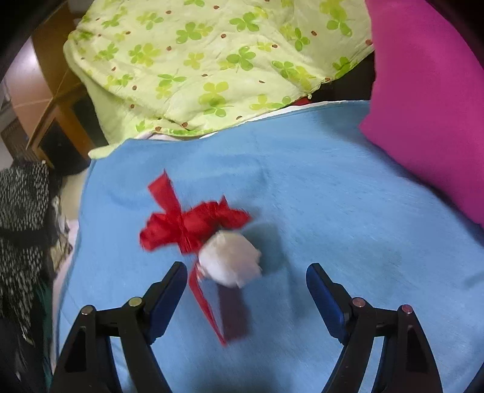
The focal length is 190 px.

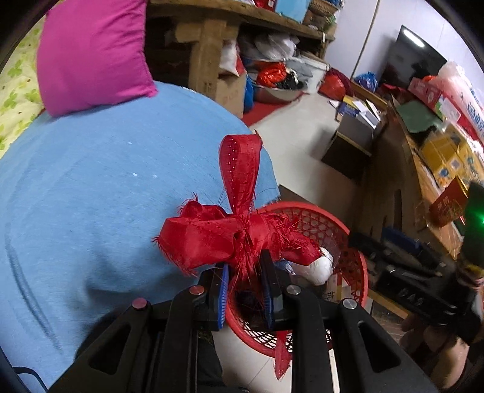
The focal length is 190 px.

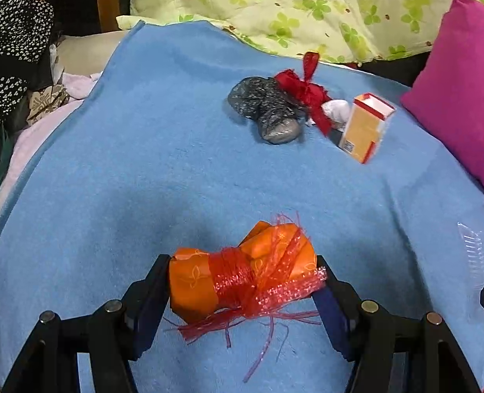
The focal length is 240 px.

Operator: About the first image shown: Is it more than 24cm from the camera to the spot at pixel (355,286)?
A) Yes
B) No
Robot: B
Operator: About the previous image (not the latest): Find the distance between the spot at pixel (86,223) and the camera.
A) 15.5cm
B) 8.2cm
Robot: A
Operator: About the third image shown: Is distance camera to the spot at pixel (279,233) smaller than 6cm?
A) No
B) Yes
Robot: A
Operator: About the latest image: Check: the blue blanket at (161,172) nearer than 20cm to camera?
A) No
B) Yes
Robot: A
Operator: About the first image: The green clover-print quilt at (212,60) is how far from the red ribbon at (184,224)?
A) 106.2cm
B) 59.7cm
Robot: B
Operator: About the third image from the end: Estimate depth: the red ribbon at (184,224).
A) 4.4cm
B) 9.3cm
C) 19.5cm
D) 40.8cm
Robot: C
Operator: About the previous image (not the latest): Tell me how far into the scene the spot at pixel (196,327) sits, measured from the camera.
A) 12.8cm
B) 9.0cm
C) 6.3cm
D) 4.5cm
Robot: C
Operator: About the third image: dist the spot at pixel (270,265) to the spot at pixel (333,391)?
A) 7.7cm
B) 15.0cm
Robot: B
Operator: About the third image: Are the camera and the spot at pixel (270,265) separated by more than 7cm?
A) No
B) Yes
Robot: B
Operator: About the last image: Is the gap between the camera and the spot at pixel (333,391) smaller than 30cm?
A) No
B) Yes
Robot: B
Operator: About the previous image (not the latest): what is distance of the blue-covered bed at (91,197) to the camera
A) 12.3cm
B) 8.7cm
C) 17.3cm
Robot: C
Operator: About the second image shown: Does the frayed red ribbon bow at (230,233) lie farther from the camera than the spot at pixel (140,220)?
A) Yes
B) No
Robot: B
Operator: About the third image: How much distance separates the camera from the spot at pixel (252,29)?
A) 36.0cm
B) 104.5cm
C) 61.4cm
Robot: C
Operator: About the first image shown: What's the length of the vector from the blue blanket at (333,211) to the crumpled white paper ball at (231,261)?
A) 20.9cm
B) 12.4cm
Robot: B
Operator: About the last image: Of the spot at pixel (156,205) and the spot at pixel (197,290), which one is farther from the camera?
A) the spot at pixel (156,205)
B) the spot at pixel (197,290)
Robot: A
